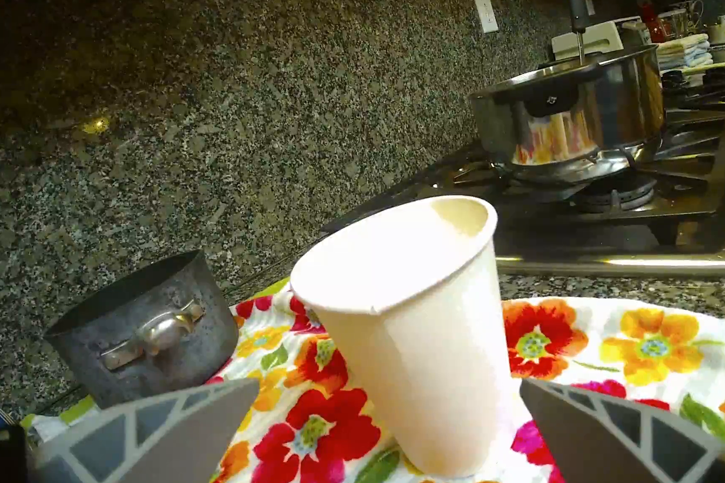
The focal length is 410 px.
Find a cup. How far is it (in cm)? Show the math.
Pixel: (423, 244)
Edges: (372, 215), (500, 417)
Span in pixels = √((500 − 372)² + (417 − 215)²) = 239 px
Actual span ≈ 10.6 cm
Depth = focal length × actual span / span in pixels = 410 × 10.6 / 239 = 18.2 cm
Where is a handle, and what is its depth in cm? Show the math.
Pixel: (165, 328)
Edges: (103, 364), (204, 309)
Span in pixels = √((204 − 103)² + (364 − 309)²) = 115 px
Actual span ≈ 8.7 cm
Depth = focal length × actual span / span in pixels = 410 × 8.7 / 115 = 31.0 cm
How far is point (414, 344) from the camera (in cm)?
13.2
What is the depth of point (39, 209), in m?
0.407
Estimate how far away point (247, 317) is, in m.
0.425
